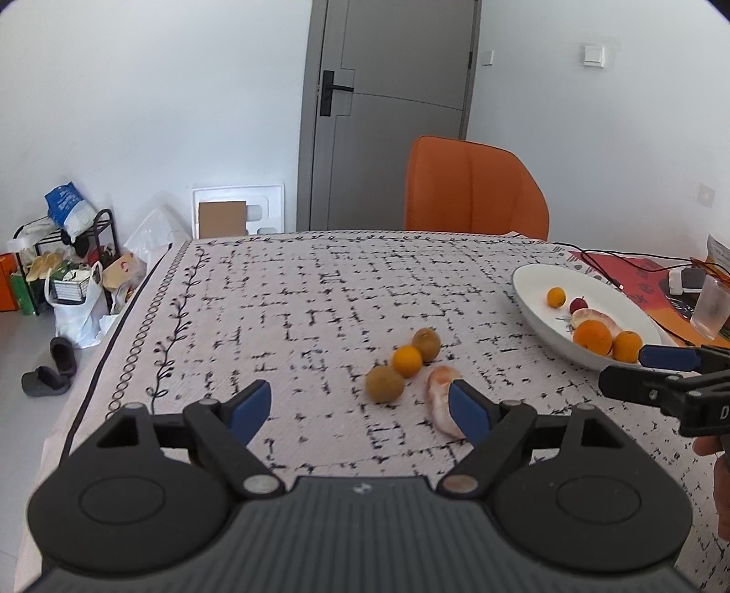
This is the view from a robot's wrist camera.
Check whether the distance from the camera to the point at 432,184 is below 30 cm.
no

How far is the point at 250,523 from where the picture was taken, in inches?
1.8 in

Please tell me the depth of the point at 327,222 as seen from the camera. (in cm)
173.8 cm

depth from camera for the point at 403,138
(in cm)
159.6 cm

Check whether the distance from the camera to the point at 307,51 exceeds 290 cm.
no

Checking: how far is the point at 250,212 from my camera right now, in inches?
62.6 in

